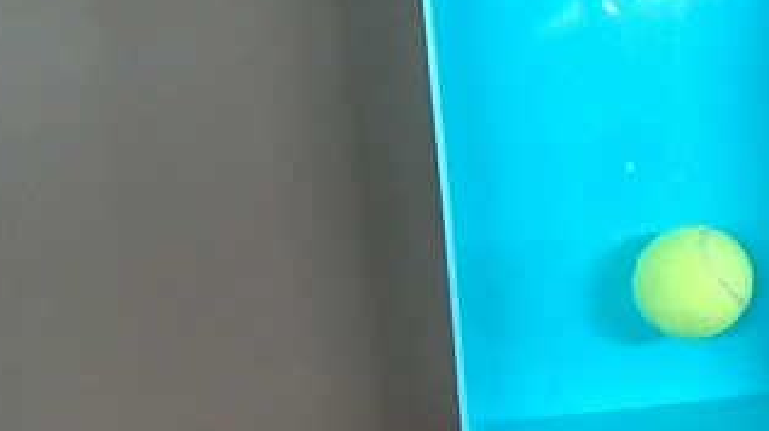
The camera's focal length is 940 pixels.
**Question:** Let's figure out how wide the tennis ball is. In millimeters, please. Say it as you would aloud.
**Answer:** sixty-six millimetres

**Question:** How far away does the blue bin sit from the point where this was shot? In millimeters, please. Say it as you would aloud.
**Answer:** five hundred forty-two millimetres

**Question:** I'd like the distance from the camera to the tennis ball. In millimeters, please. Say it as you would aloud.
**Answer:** five hundred eighteen millimetres

